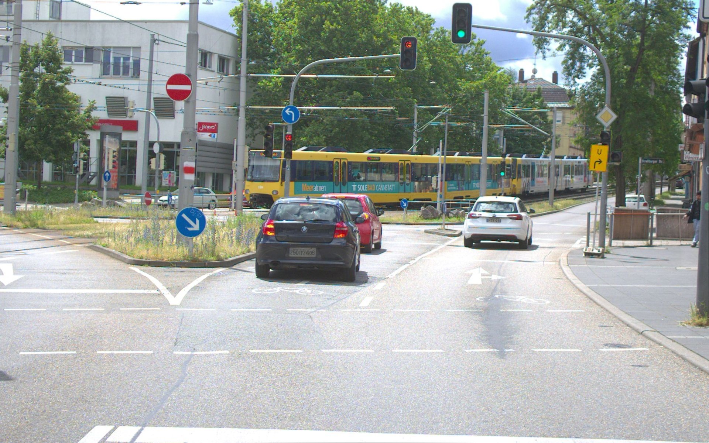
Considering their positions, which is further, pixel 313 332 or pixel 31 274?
pixel 31 274

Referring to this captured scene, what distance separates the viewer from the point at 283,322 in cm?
1463

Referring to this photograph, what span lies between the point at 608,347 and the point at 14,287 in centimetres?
925

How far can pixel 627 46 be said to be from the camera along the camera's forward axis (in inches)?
2273

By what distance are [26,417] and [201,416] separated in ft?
3.87

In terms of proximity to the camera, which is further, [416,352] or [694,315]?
[694,315]

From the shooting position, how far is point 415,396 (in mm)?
9641

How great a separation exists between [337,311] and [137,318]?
2.74 meters

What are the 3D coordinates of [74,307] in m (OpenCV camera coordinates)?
(-3.48, 1.13, 15.86)

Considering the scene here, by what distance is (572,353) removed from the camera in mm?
12483

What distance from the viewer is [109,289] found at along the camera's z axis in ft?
60.2

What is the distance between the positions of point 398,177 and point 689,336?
6572 cm

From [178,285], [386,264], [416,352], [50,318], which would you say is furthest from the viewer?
[386,264]

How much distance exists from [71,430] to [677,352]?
22.5ft

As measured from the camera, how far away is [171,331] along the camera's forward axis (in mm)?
13436

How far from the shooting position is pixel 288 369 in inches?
426

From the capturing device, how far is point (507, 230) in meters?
35.2

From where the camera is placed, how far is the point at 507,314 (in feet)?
53.9

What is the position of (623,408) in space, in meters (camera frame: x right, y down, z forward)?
(2.01, 1.41, 9.37)

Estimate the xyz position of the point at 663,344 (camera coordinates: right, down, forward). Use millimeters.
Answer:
(3301, 1347, 13435)

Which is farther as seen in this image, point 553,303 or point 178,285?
point 178,285

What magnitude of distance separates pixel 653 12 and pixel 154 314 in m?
43.9

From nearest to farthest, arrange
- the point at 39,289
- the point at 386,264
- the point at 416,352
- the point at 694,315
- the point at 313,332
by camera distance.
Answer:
the point at 416,352 < the point at 313,332 < the point at 694,315 < the point at 39,289 < the point at 386,264
